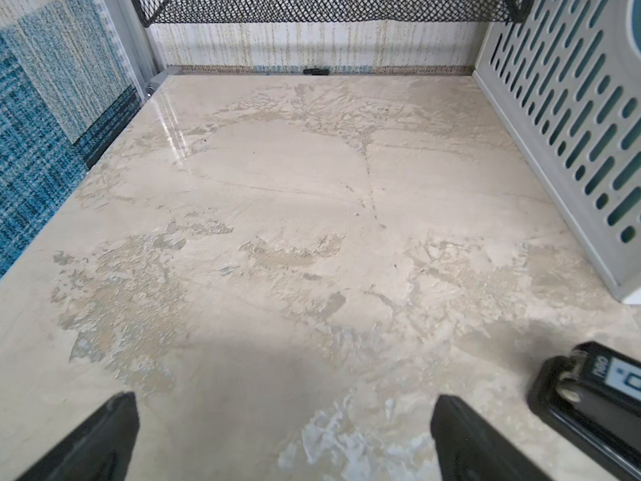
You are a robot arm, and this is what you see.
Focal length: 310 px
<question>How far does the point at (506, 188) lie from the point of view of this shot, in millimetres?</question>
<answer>256</answer>
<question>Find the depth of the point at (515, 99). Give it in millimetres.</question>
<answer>284</answer>
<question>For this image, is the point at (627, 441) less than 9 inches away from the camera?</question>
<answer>Yes.</answer>
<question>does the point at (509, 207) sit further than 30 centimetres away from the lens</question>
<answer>No.</answer>
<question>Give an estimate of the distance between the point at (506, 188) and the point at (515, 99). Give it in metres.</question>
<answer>0.084</answer>
